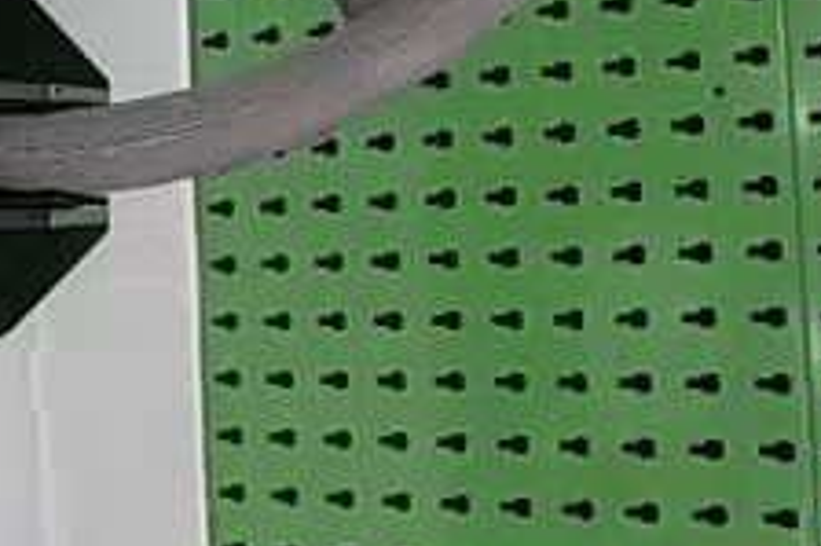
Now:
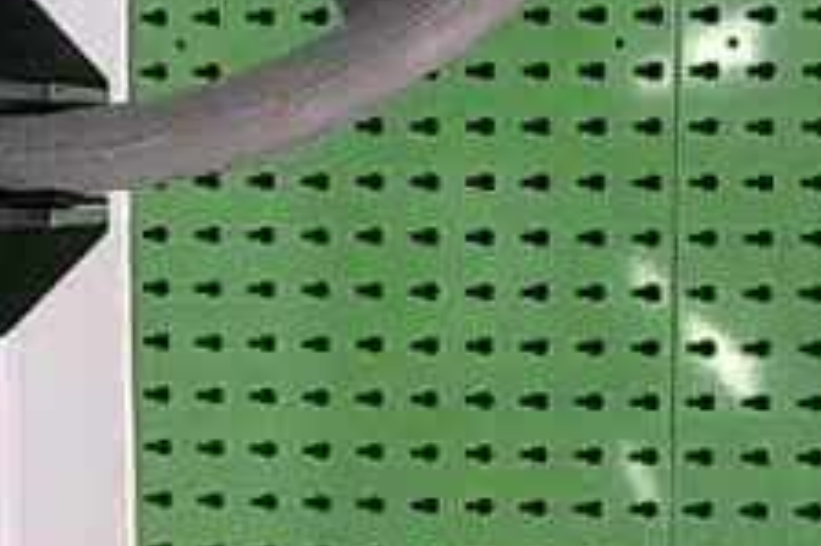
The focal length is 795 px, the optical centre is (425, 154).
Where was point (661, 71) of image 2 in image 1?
[772, 120]
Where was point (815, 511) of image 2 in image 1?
out of view
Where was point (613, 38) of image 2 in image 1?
[711, 86]
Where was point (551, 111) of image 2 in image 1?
[641, 173]
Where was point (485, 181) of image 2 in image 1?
[572, 255]
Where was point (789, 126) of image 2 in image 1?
out of view
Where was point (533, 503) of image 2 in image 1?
out of view
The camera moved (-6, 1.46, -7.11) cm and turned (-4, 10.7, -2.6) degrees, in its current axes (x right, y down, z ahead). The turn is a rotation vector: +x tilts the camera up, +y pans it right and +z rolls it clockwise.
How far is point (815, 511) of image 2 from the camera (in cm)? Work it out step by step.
In image 1: out of view, so can't triangulate
Depth ≈ 71.2 cm
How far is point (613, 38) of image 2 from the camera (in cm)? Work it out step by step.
In image 1: (711, 86)
Lens distortion: small
With the camera's turn undone = (711, 86) rotated by (4, -10.7, 2.6) degrees = (558, 43)
Disparity in x = 558 − 613 = -55 px
Pixels from centre = 558 − 425 = 133 px
Depth = (focal length × move right − pixels from centre × move ahead) ÷ disparity = (795 × (-6) − 133 × (-7.11)) ÷ (-55) = (-4770 − (-945.63)) ÷ (-55) = -3824.37 ÷ (-55) = 69.5 cm
